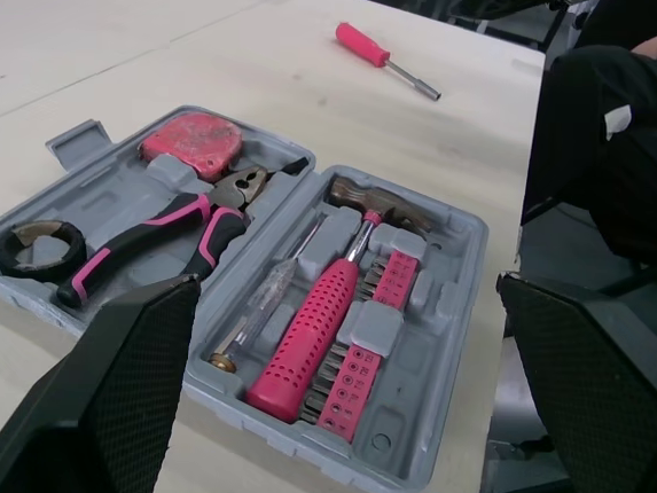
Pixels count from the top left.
From this vantage point, how far off is the thin tester screwdriver @ (265, 310)? No need to be exact.
Around 23 cm.
which one closer to camera, the surface at (317, 423) or the surface at (64, 370)?
the surface at (64, 370)
For the surface at (366, 15) and the surface at (315, 220), whose distance to the camera is larger?
The surface at (366, 15) is the farther one.
The surface at (111, 155) is it farther from camera than the surface at (408, 96)?
no
